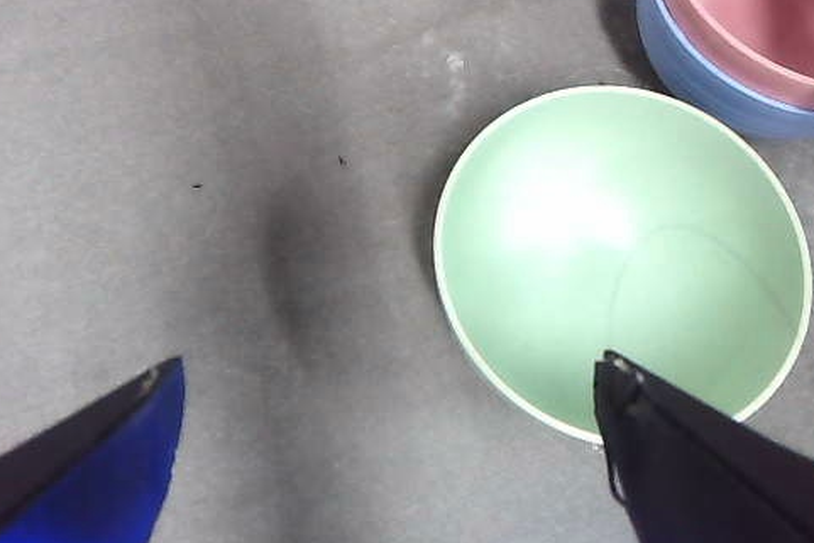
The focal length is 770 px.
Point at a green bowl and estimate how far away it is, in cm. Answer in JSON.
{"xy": [610, 219], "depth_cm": 37.2}
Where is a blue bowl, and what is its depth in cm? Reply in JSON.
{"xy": [689, 75], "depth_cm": 35.7}
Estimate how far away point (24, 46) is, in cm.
41.9
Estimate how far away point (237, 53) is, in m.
0.421
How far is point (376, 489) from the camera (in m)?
0.337
